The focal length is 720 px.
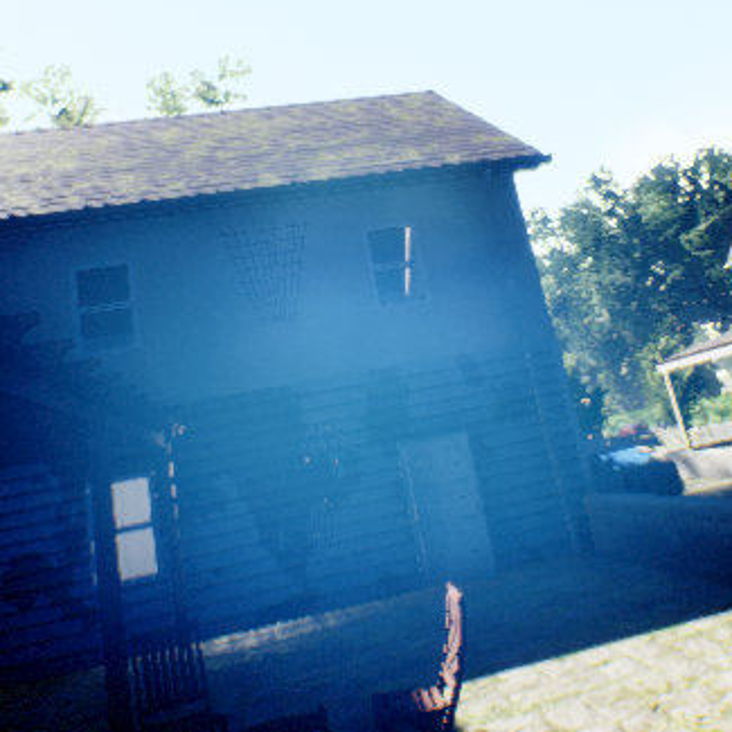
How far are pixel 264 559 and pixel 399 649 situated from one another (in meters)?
3.69

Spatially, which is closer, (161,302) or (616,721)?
(616,721)

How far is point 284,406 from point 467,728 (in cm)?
686

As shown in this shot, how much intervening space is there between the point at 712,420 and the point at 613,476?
231 ft

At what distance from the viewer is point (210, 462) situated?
12.0 metres

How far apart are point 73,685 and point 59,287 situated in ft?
19.1

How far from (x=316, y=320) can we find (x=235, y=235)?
208 cm

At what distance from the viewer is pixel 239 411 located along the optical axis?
39.8 ft

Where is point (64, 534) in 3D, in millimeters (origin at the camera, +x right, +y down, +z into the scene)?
(-4547, 2437, 11554)

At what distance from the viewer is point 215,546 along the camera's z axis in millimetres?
11818

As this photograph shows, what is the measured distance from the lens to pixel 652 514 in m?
10.5

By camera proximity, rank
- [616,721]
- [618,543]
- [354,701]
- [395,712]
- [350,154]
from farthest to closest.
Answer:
1. [350,154]
2. [618,543]
3. [354,701]
4. [616,721]
5. [395,712]

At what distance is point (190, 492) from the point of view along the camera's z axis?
11868 mm

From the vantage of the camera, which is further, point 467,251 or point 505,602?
point 467,251

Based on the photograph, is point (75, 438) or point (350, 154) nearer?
point (75, 438)

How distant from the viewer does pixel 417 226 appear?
13.0 meters

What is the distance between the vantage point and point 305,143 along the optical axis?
15.0 metres

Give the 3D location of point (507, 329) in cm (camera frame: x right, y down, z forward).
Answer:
(254, -71, 1293)

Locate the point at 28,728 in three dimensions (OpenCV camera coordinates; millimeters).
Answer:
(-3696, 3861, 8772)

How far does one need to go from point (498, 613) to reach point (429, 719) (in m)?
4.25

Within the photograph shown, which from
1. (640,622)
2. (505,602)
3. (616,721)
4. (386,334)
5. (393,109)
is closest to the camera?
(616,721)

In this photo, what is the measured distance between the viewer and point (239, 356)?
40.2 feet

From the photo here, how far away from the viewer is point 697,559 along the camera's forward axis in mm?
9587
